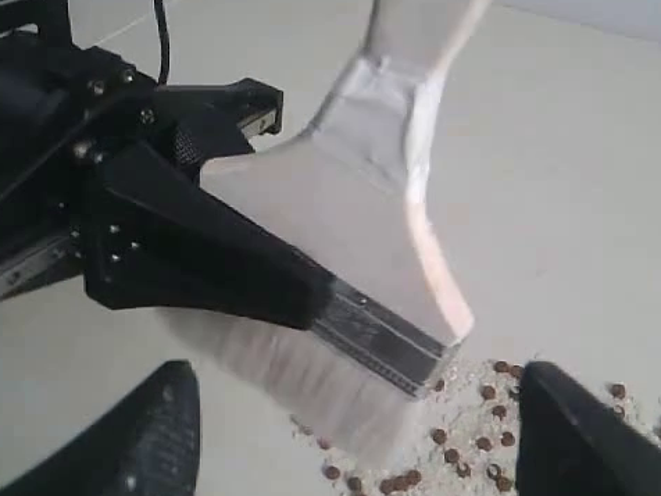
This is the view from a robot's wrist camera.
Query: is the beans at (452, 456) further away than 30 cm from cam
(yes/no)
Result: yes
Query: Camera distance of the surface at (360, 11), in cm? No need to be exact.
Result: I'd estimate 75 cm.
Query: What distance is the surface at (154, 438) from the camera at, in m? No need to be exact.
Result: Approximately 0.10 m.
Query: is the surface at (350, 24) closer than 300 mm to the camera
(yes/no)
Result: no
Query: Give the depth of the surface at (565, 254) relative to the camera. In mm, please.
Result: I'd say 460 mm.
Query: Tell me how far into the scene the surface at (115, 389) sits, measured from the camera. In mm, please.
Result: Depth: 455 mm.
